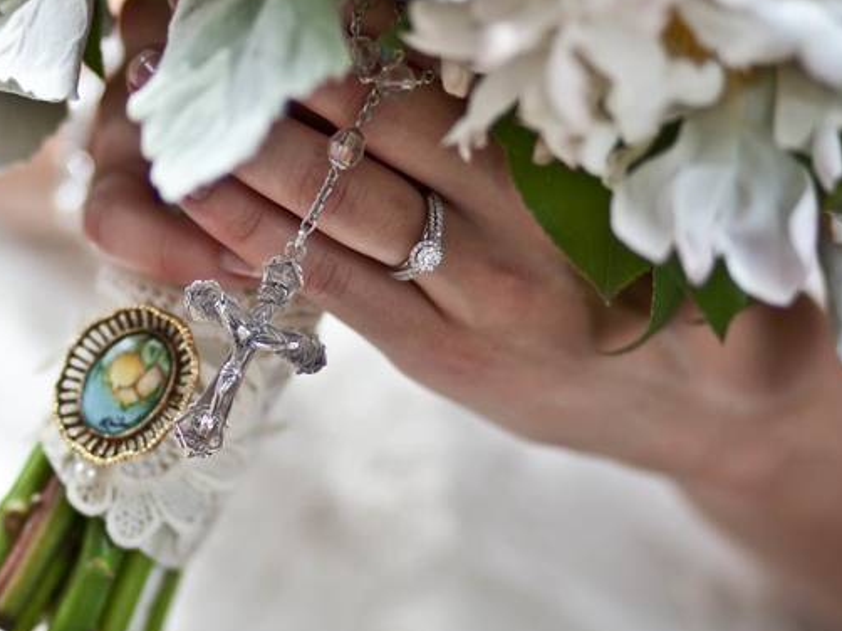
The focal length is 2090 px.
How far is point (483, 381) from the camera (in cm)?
38.2
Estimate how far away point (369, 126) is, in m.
0.342
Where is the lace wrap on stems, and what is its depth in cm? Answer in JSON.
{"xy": [165, 474], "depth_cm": 37.3}
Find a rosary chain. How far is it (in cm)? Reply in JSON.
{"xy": [361, 118], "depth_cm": 34.1}
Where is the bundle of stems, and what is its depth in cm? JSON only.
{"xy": [64, 576], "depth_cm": 38.9}
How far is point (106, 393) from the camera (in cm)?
36.7
